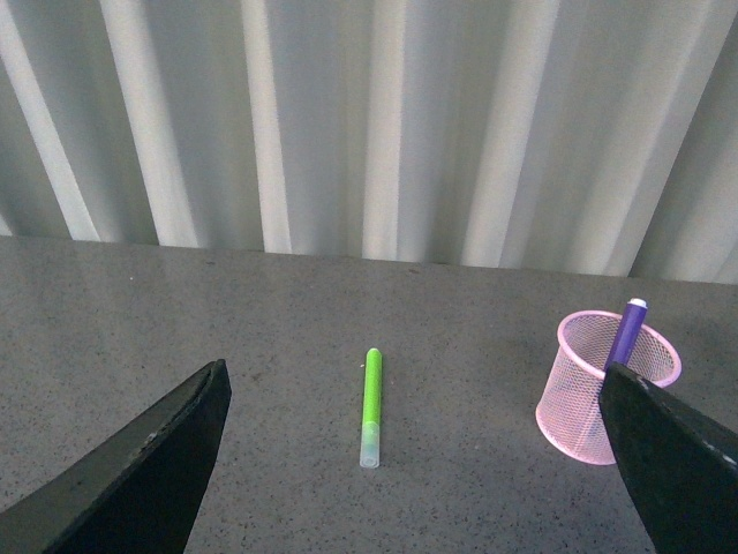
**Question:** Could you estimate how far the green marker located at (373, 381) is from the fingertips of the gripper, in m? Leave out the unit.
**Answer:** 0.350

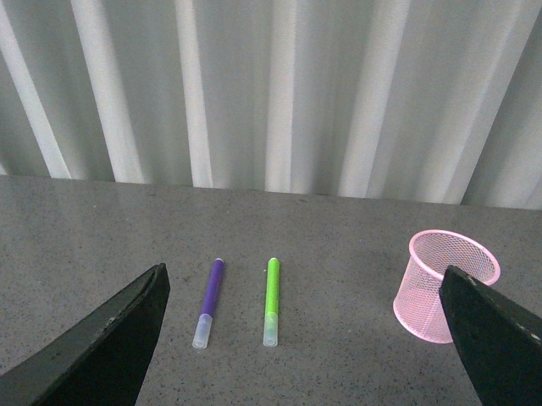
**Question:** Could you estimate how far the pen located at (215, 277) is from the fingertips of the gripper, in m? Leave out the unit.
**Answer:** 0.360

